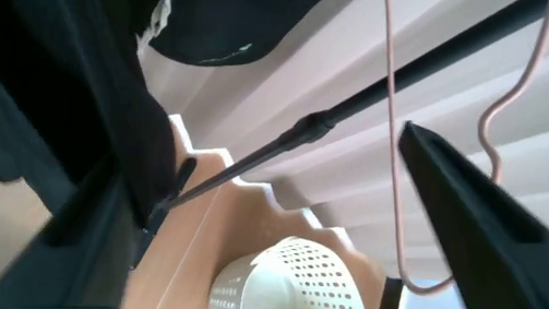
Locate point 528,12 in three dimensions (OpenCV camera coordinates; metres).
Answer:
(0.175, -0.098, 0.249)

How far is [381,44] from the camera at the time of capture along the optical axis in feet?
2.08

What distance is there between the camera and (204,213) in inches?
44.83

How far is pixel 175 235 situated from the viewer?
3.509 feet

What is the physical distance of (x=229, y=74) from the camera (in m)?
0.87

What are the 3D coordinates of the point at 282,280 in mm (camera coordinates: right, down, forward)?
(23, 414, 1173)

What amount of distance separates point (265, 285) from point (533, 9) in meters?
1.08

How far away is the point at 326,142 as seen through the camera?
95.2 cm

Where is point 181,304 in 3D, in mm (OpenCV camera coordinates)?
(-277, 444, 1036)

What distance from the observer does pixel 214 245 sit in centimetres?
113.4

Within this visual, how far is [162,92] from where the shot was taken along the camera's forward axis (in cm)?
108.3

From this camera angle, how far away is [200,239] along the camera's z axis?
1.11 meters

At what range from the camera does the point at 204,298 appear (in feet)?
3.53
